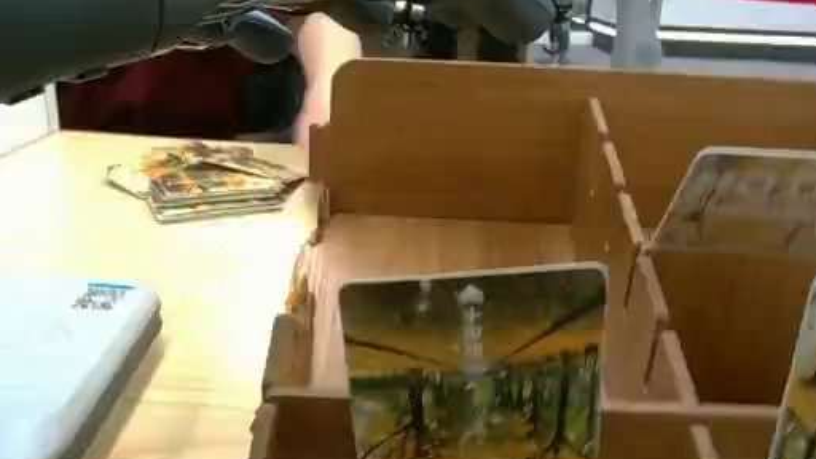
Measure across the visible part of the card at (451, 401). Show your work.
Physical span ≈ 5.3 cm
Endpoints: (353, 401), (598, 401)
Span in pixels = 598 - 353 = 245 px
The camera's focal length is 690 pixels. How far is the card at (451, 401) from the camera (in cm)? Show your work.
Depth = focal length × physical span / span in pixels = 690 × 5.3 / 245 = 14.9 cm
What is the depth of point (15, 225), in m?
0.452
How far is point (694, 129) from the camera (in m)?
0.258
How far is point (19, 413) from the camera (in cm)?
23.3
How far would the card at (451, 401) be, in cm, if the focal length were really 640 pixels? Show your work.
Depth = focal length × physical span / span in pixels = 640 × 5.3 / 245 = 13.8 cm
